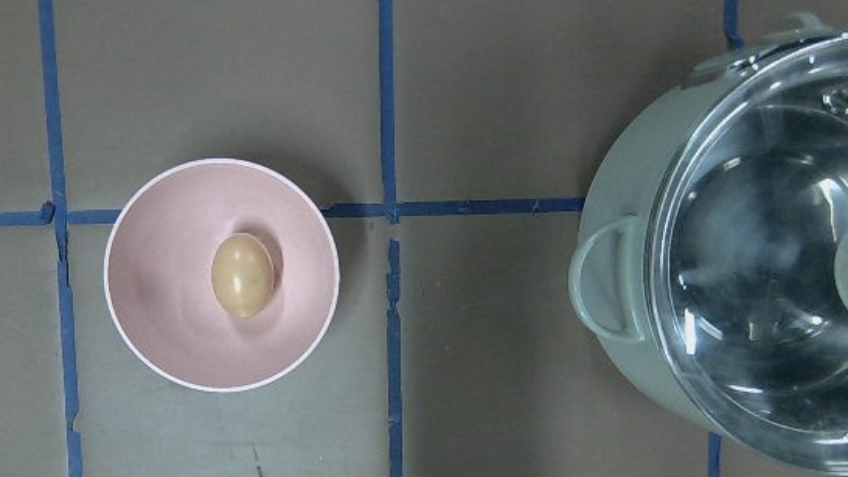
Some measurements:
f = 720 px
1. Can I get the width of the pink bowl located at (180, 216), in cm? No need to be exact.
15 cm.
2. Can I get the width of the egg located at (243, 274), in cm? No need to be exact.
4 cm.
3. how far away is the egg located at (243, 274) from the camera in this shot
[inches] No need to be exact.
19 in.
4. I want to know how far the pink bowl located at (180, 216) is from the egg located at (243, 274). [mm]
63 mm.
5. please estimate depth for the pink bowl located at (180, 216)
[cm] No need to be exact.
50 cm.
